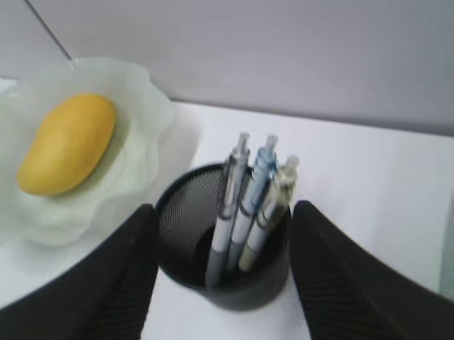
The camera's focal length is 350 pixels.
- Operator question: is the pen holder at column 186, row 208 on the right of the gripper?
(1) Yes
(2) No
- 2
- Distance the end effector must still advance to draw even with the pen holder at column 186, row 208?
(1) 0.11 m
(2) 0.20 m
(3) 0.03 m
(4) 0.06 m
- 1
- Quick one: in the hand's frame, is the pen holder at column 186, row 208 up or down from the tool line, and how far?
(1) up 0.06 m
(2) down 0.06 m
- 2
